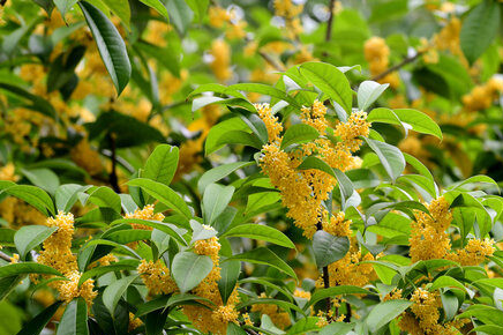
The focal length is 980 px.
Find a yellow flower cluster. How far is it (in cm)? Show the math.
Pixel: (212, 295)
Opposite edges: (209, 238), (214, 333)
Size in the image = √((214 − 209)² + (333 − 238)²) = 95 px
True size ≈ 10.5 cm
Distance from the camera = focal length × true size / size in the image = 980 × 10.5 / 95 = 108.3 cm
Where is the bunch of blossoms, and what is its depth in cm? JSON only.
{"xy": [429, 250], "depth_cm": 114.5}
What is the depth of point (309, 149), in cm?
112.1
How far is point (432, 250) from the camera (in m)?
1.144
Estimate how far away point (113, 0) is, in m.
1.357
